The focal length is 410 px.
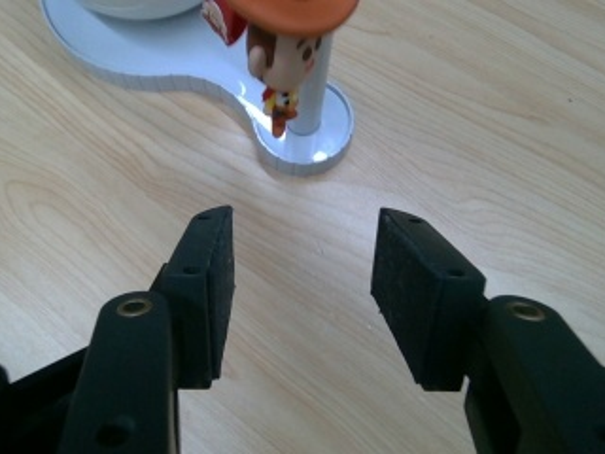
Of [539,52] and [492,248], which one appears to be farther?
[539,52]

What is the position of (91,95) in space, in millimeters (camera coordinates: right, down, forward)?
(-134, -83, 249)

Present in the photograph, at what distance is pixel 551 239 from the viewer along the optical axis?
241 mm

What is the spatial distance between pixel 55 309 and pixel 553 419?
0.746ft

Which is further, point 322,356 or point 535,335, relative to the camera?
point 322,356

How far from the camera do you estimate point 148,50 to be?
245 millimetres

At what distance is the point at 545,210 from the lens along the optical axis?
0.246 meters

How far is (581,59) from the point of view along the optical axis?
0.280 metres

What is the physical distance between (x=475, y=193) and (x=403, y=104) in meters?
0.069

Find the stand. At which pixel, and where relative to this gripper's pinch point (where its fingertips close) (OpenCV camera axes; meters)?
[184, 57], offset (-0.072, -0.112, 0.132)

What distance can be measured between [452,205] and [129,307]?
21.1cm

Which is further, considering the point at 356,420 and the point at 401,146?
the point at 401,146

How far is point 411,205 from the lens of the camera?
0.792 ft

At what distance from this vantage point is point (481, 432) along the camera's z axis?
7.2cm

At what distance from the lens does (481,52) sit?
0.906 ft

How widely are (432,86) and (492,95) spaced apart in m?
0.038

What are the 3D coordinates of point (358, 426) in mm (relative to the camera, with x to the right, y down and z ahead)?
(27, 99, 205)

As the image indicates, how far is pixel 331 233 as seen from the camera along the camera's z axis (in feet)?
0.764
